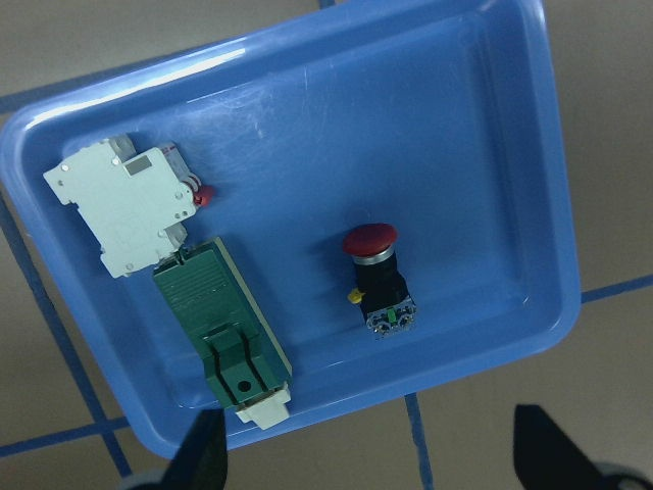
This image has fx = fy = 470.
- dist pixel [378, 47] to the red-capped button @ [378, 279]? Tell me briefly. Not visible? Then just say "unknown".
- 5.9 inches
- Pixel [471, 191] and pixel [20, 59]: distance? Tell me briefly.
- approx 11.8 inches
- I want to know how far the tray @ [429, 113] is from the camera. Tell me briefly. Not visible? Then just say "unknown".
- Looks like 12.5 inches.
